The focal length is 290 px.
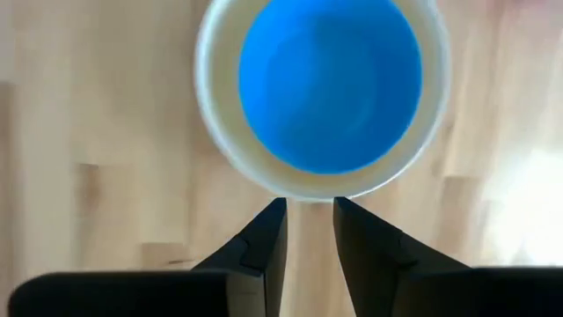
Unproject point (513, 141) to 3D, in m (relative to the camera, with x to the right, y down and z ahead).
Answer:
(0.211, -0.018, 0.264)

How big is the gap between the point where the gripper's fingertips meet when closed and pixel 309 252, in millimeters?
157

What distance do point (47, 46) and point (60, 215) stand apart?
0.410 feet

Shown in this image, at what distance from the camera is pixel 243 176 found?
23.3 centimetres

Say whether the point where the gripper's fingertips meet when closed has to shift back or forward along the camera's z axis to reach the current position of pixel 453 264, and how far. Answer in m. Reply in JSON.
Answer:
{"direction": "back", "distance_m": 0.049}

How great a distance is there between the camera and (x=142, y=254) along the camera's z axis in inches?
9.17

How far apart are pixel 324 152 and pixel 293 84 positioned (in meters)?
0.055

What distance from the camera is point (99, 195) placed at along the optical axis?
22.1 cm

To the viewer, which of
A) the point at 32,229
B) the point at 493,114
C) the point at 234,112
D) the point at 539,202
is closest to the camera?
the point at 234,112

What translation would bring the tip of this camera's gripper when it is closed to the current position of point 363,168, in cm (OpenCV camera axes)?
(4.0, -1.3, 8.2)

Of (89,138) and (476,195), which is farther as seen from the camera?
(476,195)

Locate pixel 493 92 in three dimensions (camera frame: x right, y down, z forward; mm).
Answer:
(185, -60, 253)

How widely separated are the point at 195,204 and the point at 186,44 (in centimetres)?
12.4

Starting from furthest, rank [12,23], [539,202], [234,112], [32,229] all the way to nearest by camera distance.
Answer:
[539,202] > [32,229] > [12,23] > [234,112]

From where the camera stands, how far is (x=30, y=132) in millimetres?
207

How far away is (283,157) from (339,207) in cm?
8.9

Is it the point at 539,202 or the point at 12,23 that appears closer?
the point at 12,23

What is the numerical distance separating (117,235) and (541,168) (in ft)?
1.276

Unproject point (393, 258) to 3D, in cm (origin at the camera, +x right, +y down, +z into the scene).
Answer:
(2.3, 2.1, 6.1)

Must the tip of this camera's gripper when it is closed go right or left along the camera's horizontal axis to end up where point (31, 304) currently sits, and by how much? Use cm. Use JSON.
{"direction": "left", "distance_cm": 4.2}

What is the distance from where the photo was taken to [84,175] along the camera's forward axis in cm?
21.7

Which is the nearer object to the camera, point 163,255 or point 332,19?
point 332,19

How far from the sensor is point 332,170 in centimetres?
18.6

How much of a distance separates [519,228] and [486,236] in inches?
1.46

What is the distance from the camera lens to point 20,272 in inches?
8.75

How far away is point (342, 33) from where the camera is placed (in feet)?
0.658

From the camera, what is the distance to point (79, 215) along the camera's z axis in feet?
0.726
